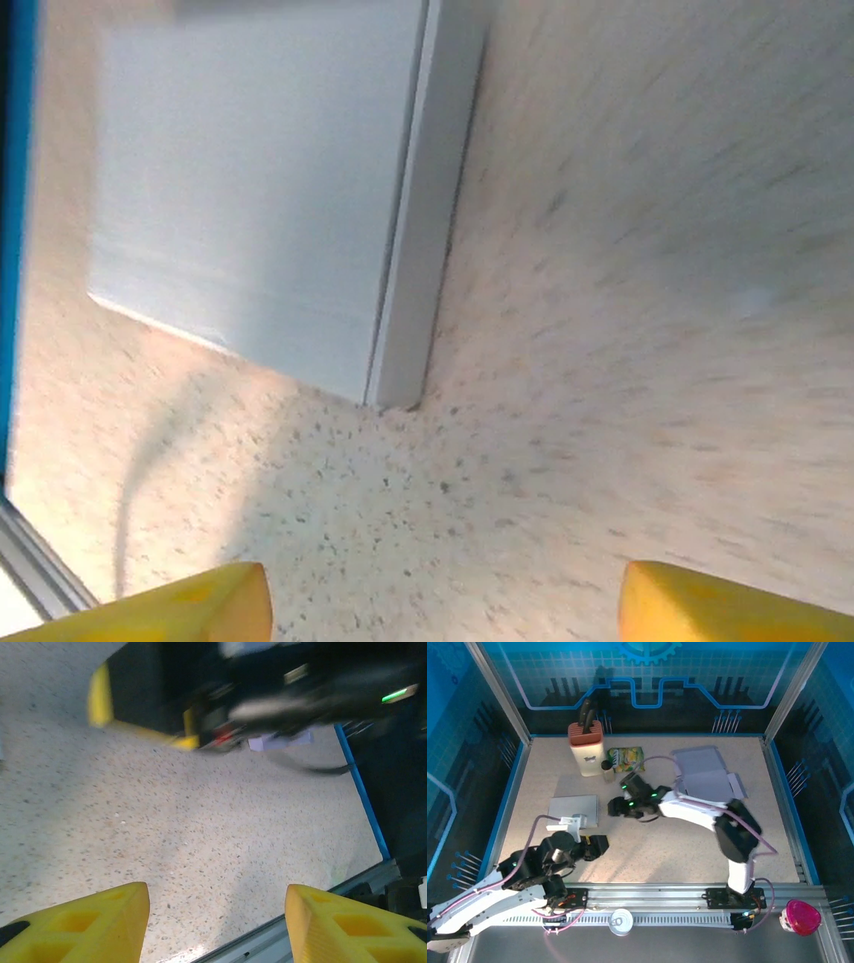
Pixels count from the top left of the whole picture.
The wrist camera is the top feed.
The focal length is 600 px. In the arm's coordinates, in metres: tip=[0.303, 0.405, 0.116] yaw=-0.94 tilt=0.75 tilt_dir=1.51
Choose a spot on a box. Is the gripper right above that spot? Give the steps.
Box: pixel (252, 183)
Where the gripper would land: (642, 485)
Offset right in the picture ≈ -0.131 m
Offset up in the picture ≈ 0.104 m
Picture right, in the arm's axes = (cos(yaw), sin(yaw)) = (cos(-0.94), sin(-0.94)) = (0.590, -0.808)
Picture up, in the arm's axes = (-sin(yaw), cos(yaw)) = (0.808, 0.590)
Move = offset right × picture right + offset up × picture up = -0.131 × (0.590, -0.808) + 0.104 × (0.808, 0.590) = (0.007, 0.167) m
Goal = tip + move = (0.303, 0.405) + (0.007, 0.167) = (0.310, 0.572) m
Distance to move = √(0.007² + 0.167²) = 0.167 m
Lined up (within 0.02 m)? 0.167 ≥ 0.02, so no
